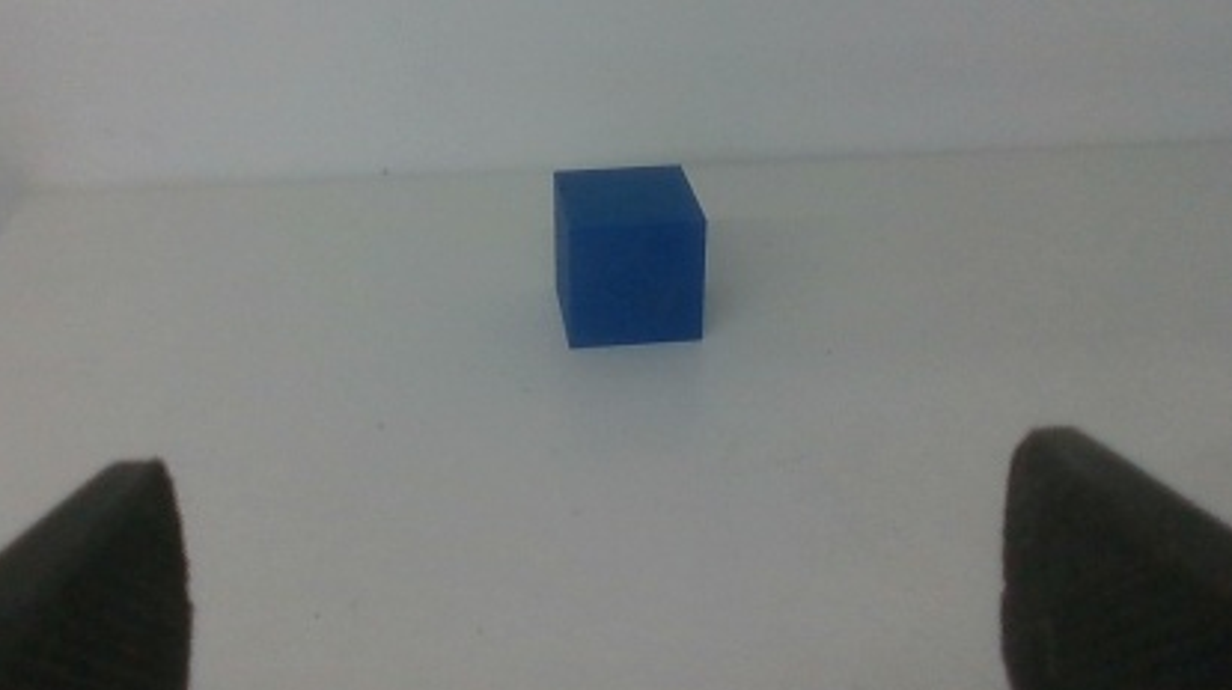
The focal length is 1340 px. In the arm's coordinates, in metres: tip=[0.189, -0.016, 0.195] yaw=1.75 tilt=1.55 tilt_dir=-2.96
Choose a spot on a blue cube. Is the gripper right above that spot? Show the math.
Blue cube: pixel (632, 227)
Going straight down, the gripper lands: below the image
Offset right in the image ≈ 0.018 m
Offset up in the image ≈ 0.341 m
Image right, in the arm's axes = (cos(yaw), sin(yaw)) = (cos(1.75), sin(1.75)) = (-0.178, 0.984)
Image up, in the arm's axes = (-sin(yaw), cos(yaw)) = (-0.984, -0.178)
Move = offset right × image right + offset up × image up = 0.018 × (-0.178, 0.984) + 0.341 × (-0.984, -0.178) = (-0.339, -0.043) m
Target = tip + move = (0.189, -0.016) + (-0.339, -0.043) = (-0.150, -0.059) m
Length of the move = √((-0.339)² + (-0.043)²) = 0.342 m
Lined up (within 0.02 m)? 0.342 ≥ 0.02, so no
